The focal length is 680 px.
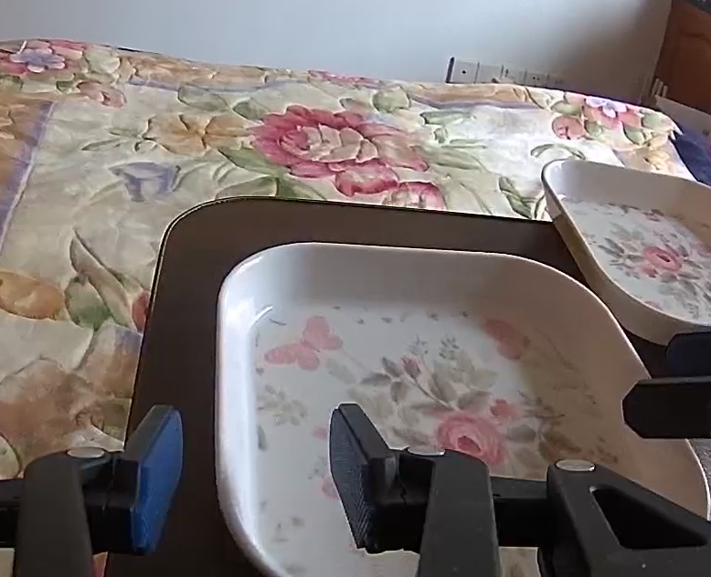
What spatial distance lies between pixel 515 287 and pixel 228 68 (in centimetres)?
108.1

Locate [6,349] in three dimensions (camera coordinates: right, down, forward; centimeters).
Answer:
(-30.2, 5.5, 54.4)

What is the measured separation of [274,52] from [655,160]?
1169mm

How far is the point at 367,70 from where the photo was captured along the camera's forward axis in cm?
201.5

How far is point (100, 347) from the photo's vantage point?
1.926 ft

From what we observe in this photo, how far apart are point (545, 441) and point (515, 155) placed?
3.177 ft

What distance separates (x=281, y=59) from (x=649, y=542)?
79.30 inches

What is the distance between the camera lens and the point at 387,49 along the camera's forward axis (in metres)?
1.987

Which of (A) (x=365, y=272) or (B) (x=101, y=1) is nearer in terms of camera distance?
(A) (x=365, y=272)

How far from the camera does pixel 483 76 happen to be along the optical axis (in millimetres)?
2083

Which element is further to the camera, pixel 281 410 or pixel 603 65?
pixel 603 65

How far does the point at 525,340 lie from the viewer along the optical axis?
266 mm

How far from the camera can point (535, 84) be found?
212.3cm

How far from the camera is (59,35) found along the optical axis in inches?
69.85

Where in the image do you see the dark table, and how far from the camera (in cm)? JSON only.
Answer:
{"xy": [189, 270], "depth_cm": 27.6}

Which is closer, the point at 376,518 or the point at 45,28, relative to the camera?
the point at 376,518

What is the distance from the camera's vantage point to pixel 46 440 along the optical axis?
1.605 ft

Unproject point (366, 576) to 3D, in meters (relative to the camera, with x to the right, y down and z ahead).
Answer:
(0.005, 0.076, 0.171)
